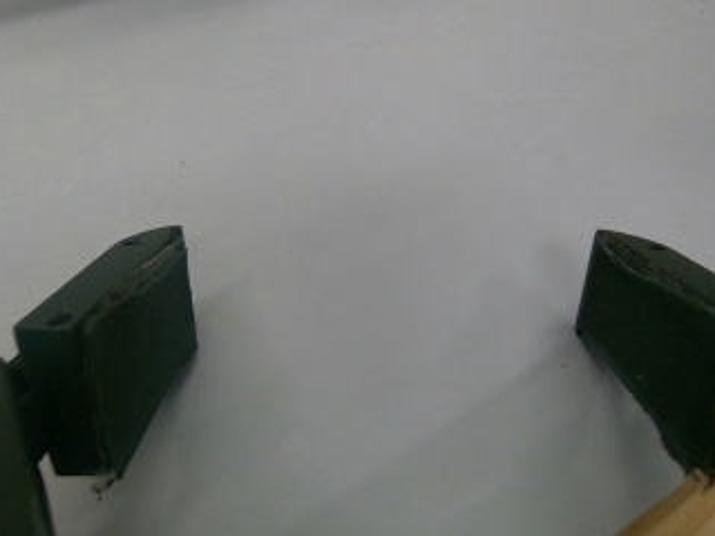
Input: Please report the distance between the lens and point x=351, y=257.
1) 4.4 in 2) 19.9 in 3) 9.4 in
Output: 1) 4.4 in
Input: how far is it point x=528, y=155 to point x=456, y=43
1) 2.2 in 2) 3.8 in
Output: 1) 2.2 in
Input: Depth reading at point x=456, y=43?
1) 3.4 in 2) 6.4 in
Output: 2) 6.4 in
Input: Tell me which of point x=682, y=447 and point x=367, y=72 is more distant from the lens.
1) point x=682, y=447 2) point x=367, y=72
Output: 2) point x=367, y=72
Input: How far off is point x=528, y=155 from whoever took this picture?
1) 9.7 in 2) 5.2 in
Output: 2) 5.2 in
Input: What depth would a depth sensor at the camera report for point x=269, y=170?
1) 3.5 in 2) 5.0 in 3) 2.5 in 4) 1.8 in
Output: 2) 5.0 in
